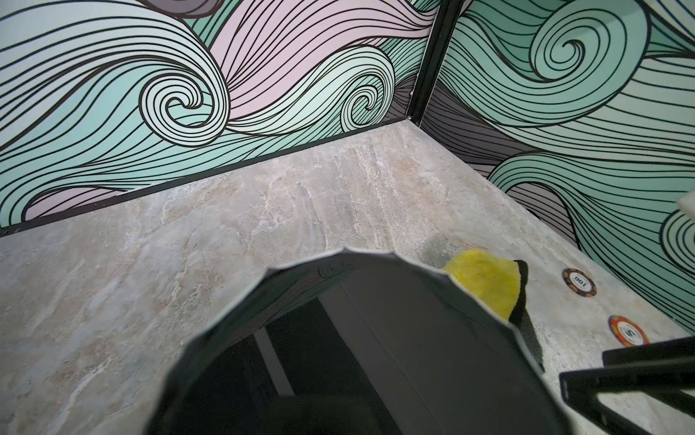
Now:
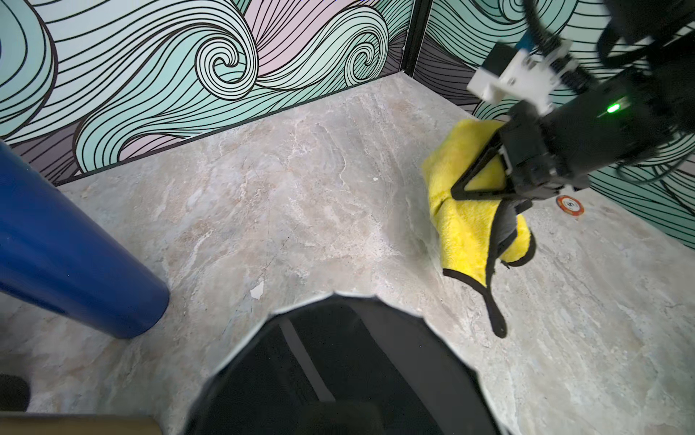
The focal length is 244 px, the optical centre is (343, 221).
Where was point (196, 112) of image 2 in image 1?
[142, 161]
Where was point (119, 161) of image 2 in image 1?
[25, 221]
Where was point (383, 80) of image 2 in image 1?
[386, 129]
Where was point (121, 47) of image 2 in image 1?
[18, 81]
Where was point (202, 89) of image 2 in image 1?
[151, 134]
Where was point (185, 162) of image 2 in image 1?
[108, 233]
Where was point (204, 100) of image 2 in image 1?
[153, 146]
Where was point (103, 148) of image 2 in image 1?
[2, 204]
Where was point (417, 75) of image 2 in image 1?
[425, 123]
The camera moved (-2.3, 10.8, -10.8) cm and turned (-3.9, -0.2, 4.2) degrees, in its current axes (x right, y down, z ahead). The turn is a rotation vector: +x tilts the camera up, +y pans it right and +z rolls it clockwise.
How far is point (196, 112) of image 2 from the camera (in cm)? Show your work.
Same point in image 1: (142, 161)
Lens distortion: small
Without the rotation = (142, 161) rotated by (3.9, 0.2, -4.2) degrees = (135, 158)
Disparity in x = 135 - 196 = -61 px
Pixels from centre = 135 - 343 = -208 px
Depth = (focal length * move right - pixels from centre * move ahead) / disparity = (244 * (-2.3) - (-208) * (-10.8)) / (-61) = (-561.2 - 2246.4) / (-61) = -2807.6 / (-61) = 46.0 cm
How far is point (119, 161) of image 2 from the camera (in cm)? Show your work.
Same point in image 1: (25, 221)
Lens distortion: small
Without the rotation = (25, 221) rotated by (3.9, 0.2, -4.2) degrees = (28, 228)
Disparity in x = 28 - 119 = -91 px
Pixels from centre = 28 - 343 = -315 px
Depth = (focal length * move right - pixels from centre * move ahead) / disparity = (244 * (-2.3) - (-315) * (-10.8)) / (-91) = (-561.2 - 3402) / (-91) = -3963.2 / (-91) = 43.6 cm
